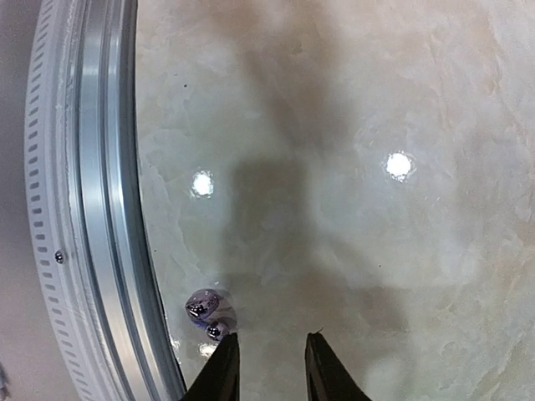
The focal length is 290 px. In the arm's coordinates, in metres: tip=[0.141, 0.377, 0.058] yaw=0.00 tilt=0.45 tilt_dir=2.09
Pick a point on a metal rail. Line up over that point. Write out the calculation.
Metal rail: at (92, 209)
Going straight down, the gripper lands at: (293, 297)
Gap right in the picture ≈ -0.136 m
Gap up in the picture ≈ 0.045 m
Picture right, in the arm's axes = (cos(yaw), sin(yaw)) = (cos(0.00), sin(0.00)) = (1.000, 0.000)
Picture up, in the arm's axes = (-sin(yaw), cos(yaw)) = (0.000, 1.000)
Move = gap right × picture right + gap up × picture up = -0.136 × (1.000, 0.000) + 0.045 × (0.000, 1.000) = (-0.136, 0.045) m
Goal = tip + move = (0.141, 0.377) + (-0.136, 0.045) = (0.005, 0.422) m
Length of the move = √((-0.136)² + 0.045²) = 0.143 m
Lined up already (within 0.02 m)? 0.143 ≥ 0.02, so no
